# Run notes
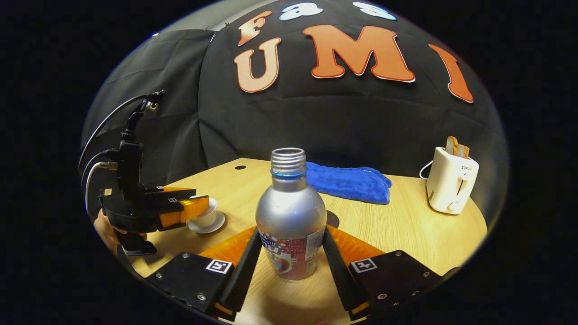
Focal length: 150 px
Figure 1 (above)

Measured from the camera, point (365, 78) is 0.33 m away.
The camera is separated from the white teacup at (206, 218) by 0.23 m.
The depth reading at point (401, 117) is 0.32 m.
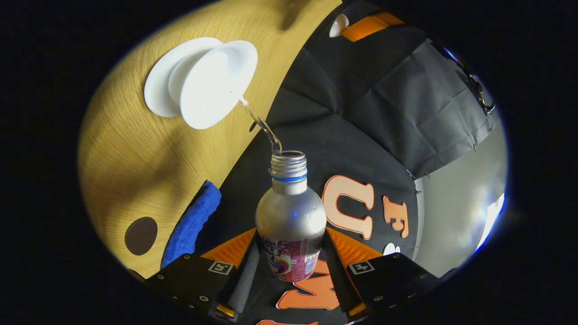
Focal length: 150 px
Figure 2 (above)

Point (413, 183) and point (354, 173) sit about 0.87 m from each other.
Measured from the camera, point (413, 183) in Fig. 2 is 0.98 m away.
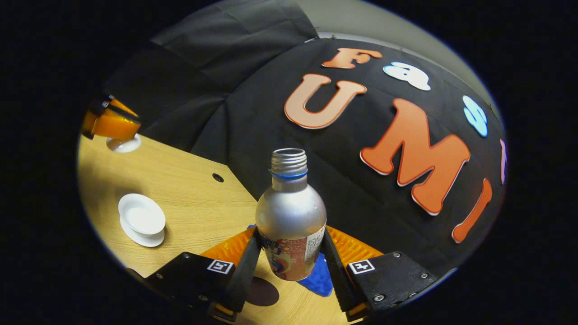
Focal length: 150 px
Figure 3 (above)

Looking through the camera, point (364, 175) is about 0.40 m away.
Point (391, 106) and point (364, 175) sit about 0.31 m from each other.
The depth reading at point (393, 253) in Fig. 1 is 0.06 m.
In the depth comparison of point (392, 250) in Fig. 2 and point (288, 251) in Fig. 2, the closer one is point (288, 251) in Fig. 2.
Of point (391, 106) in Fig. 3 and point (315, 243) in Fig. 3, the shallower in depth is point (315, 243) in Fig. 3.
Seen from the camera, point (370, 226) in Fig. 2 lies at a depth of 0.57 m.
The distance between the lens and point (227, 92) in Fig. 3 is 0.74 m.
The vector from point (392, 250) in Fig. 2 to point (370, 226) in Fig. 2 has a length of 0.30 m.
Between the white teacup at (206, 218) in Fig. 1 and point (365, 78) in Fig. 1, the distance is 0.59 m.
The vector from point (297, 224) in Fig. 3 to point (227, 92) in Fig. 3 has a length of 0.95 m.
